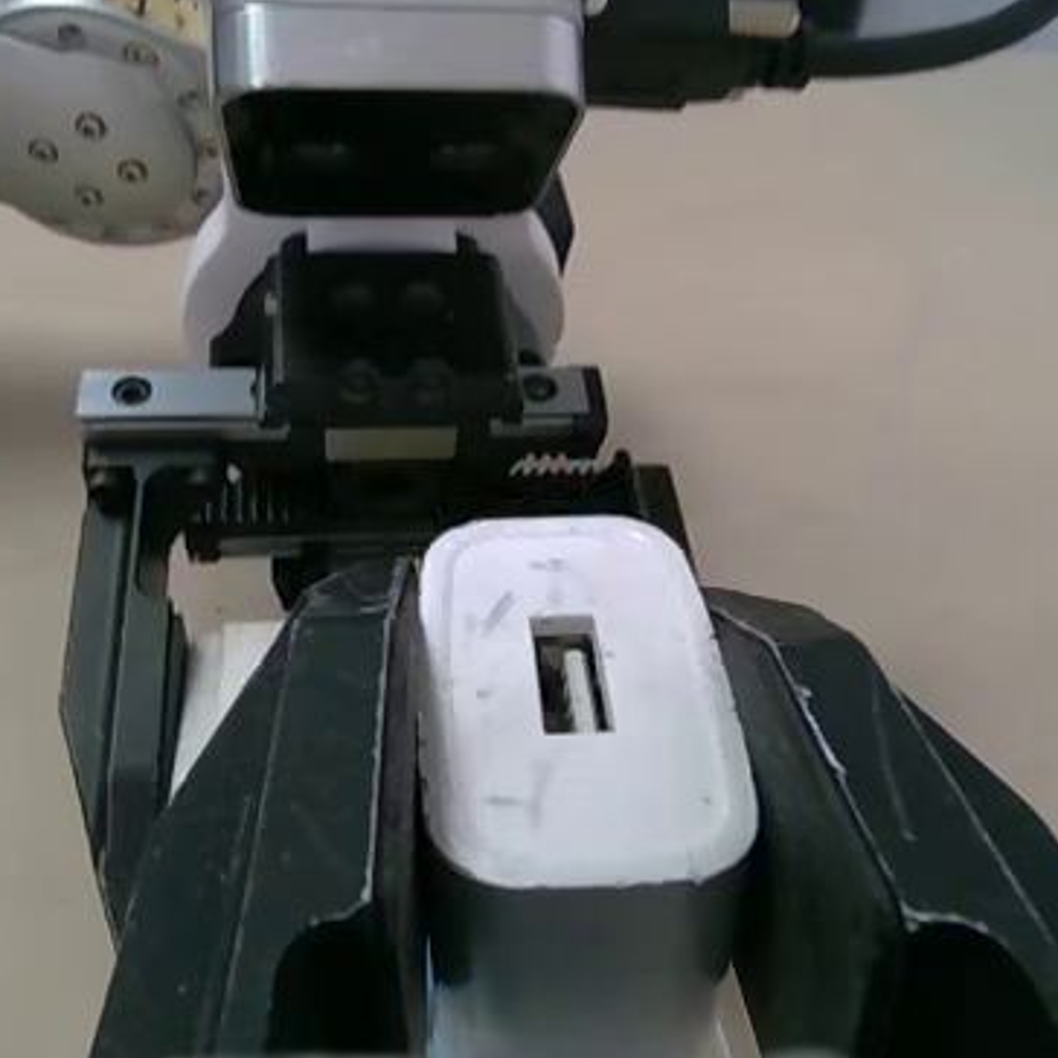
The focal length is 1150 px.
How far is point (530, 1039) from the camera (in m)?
0.08
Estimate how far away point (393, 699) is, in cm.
7.4
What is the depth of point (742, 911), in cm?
7.5
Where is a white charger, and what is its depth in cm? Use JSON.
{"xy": [547, 710], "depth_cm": 8.2}
